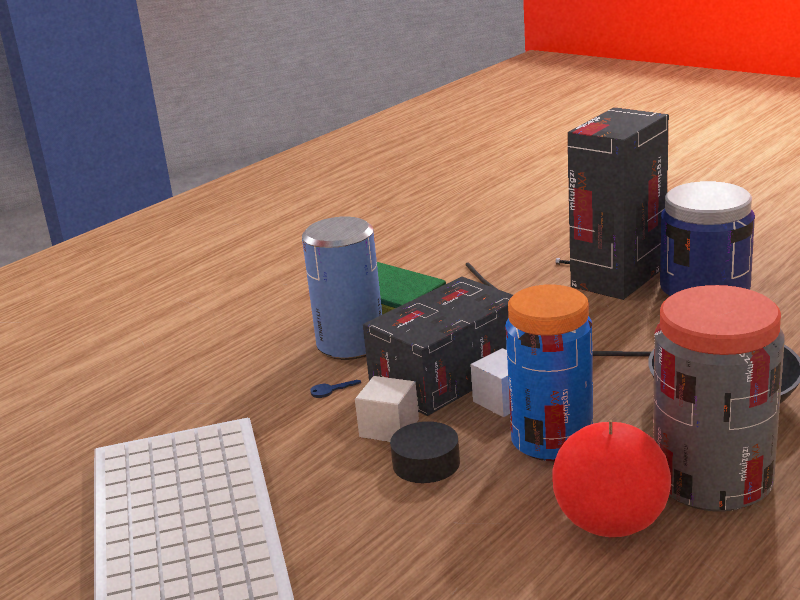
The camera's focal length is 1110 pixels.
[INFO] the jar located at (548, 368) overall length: 5in.
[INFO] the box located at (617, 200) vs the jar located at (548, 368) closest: The jar.
